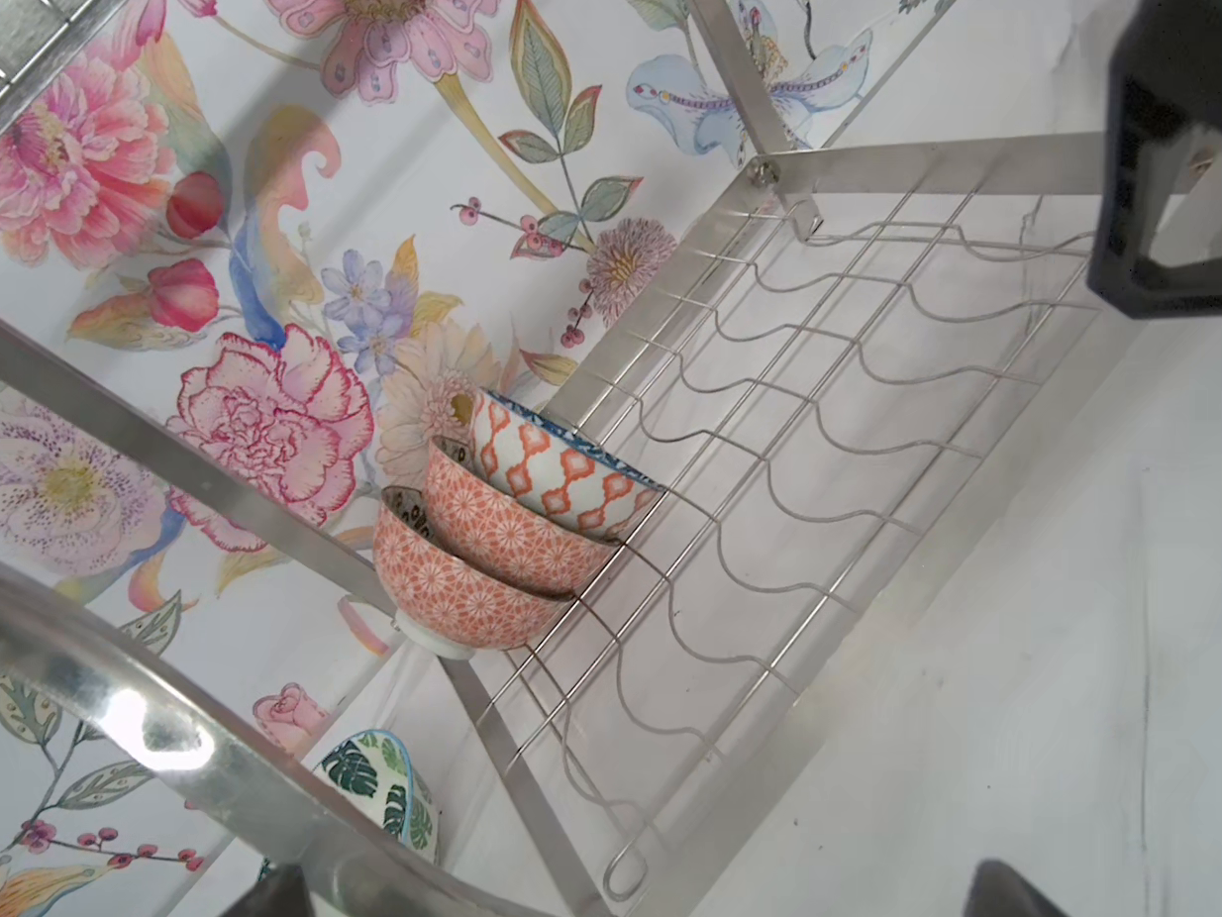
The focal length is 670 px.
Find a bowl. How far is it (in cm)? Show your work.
Location: (535, 459)
Edge pixels: (471, 423), (636, 521)
Span in pixels = sqrt((636 - 471)^2 + (521 - 423)^2) = 192 px
Physical span ≈ 9.5 cm
Distance = focal length * physical span / span in pixels = 670 * 9.5 / 192 = 33.2 cm
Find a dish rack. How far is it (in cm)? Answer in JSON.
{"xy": [865, 345], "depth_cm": 39.2}
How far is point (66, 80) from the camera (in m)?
0.371
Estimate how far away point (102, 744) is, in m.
0.498
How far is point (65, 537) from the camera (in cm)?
44.5
